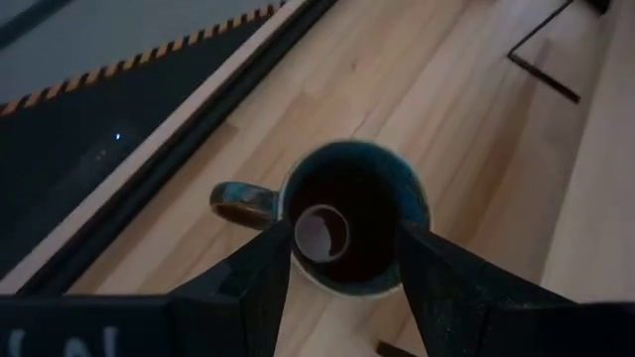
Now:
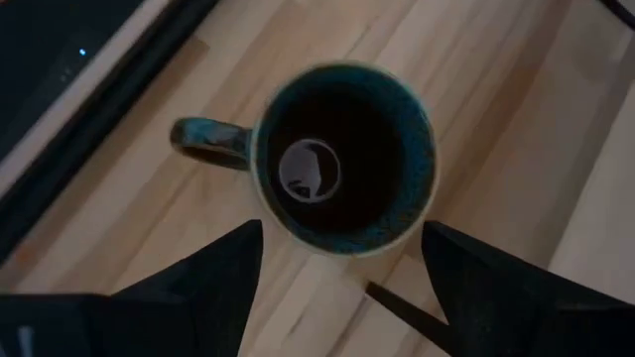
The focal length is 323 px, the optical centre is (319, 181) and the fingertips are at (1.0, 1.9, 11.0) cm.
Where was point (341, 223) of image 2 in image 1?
[351, 277]
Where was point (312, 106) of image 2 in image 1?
[324, 175]
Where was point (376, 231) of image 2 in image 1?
[382, 278]
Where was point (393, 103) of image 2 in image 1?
[390, 171]
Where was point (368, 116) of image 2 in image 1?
[371, 182]
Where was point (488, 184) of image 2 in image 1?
[484, 247]
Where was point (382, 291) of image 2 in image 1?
[392, 349]
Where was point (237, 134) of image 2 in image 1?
[265, 194]
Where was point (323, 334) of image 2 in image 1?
out of view
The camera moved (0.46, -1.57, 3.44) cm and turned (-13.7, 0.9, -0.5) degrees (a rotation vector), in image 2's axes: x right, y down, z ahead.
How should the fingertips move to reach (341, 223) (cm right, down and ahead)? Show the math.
Same point in image 1: (351, 277)
Lens distortion: small
Without the rotation = (351, 277) rotated by (13.7, -0.9, 0.5) degrees = (344, 197)
Disparity in y = 197 - 223 = -26 px
Pixels from centre = 197 - 181 = 16 px
Depth = (focal length * move down - pixels from centre * move ahead) / disparity = (323 * (-1.57) - 16 * 3.44) / (-26) = (-507.11 - 55.04) / (-26) = -562.15 / (-26) = 21.6 cm
Right of the camera = (x - centre x) * depth / focal length = (341 - 319) * 21.6 / 323 = 1.5 cm
Down from the camera = (y - centre y) * depth / focal length = (223 - 181) * 21.6 / 323 = 2.8 cm
From the fingertips = (right, down, depth) - fingertips = (1.5, 2.8, 21.6) - (1.0, 1.9, 11.0) = (0.5, 0.9, 10.6) cm
Between the fingers? no
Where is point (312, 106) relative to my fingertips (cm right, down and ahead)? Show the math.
Same point in image 1: (324, 175)
Lens distortion: small, but the point shifts too little to triangulate reliably
Estimated depth: about 19.6 cm
Right of the camera = (x - centre x) * depth / focal length = (312 - 319) * 19.6 / 323 = -0.4 cm
Down from the camera = (y - centre y) * depth / focal length = (106 - 181) * 19.6 / 323 = -4.6 cm
From the fingertips = (right, down, depth) - fingertips = (-0.4, -4.6, 19.6) - (1.0, 1.9, 11.0) = (-1.4, -6.5, 8.6) cm
Between the fingers? no
